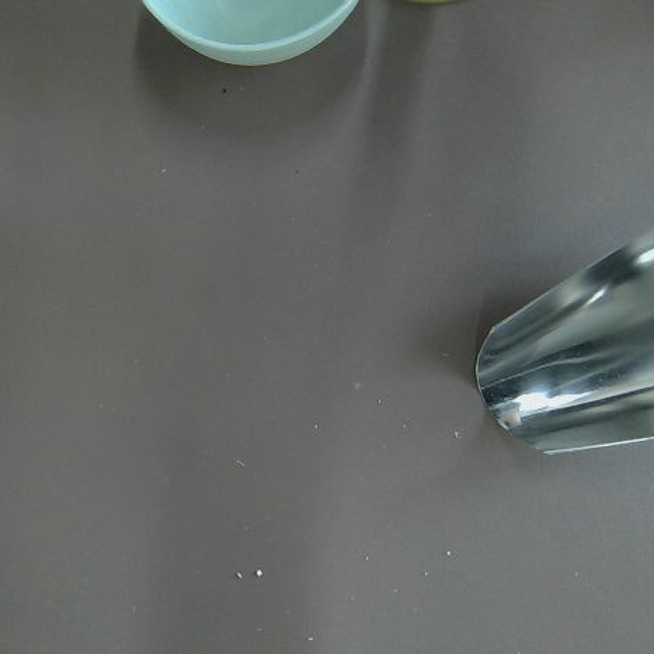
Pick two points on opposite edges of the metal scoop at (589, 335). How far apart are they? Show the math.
Physical size ≈ 9.0 cm
Endpoints: (580, 271), (605, 446)
Apparent size = √((605 - 580)² + (446 - 271)²) = 177 px
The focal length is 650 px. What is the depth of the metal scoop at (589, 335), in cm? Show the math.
Depth = focal length × physical size / apparent size = 650 × 9.0 / 177 = 33.1 cm
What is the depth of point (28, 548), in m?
0.38
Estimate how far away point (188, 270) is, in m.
0.38
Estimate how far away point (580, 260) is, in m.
0.35
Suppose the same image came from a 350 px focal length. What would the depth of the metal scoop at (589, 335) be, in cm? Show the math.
Depth = focal length × physical size / apparent size = 350 × 9.0 / 177 = 17.8 cm
